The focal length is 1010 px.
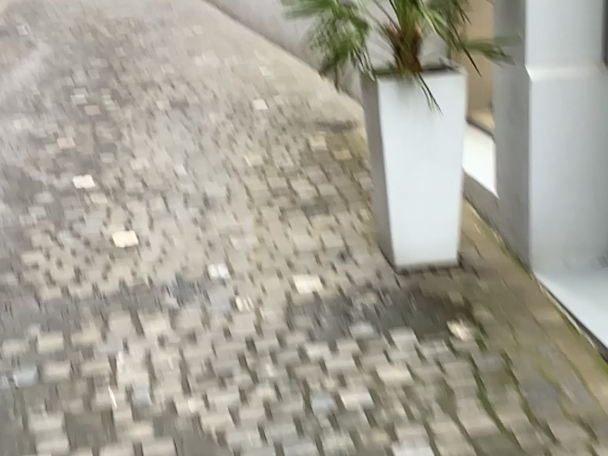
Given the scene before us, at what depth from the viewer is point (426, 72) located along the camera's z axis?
343 centimetres

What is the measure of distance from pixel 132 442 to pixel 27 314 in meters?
0.97

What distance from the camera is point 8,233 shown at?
4187mm

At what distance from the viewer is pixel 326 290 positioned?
3.48m

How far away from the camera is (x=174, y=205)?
14.2 ft

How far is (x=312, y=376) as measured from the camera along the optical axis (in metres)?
2.92

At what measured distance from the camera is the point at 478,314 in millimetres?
3285

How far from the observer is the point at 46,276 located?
3740 millimetres

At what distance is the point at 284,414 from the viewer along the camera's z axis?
107 inches

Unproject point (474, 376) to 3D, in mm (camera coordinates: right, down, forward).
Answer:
(483, 421, 2888)

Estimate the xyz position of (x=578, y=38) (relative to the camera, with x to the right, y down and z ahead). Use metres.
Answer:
(0.93, -0.64, 3.40)

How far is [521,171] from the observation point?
143 inches

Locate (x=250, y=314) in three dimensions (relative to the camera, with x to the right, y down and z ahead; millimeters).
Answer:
(-175, 284, 3334)
